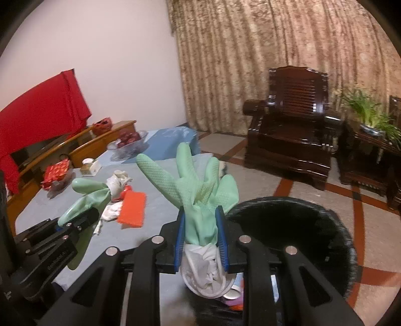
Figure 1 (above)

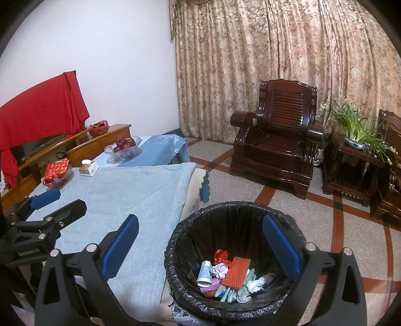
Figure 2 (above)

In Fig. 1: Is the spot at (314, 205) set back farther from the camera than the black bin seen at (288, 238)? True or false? False
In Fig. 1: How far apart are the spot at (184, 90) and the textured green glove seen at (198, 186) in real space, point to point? 2771 mm
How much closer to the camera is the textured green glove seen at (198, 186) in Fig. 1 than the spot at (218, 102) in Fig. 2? 2083 mm
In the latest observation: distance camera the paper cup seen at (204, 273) 410 mm
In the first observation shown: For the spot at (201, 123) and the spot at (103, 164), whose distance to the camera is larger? The spot at (201, 123)
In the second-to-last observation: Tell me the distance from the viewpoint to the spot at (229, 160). 1646 mm
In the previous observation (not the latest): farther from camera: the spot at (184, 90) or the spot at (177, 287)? The spot at (184, 90)
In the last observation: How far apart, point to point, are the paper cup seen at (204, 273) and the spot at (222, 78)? 2357 mm
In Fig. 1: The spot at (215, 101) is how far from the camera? 2243 mm
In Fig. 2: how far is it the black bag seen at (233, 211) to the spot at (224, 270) 215 mm
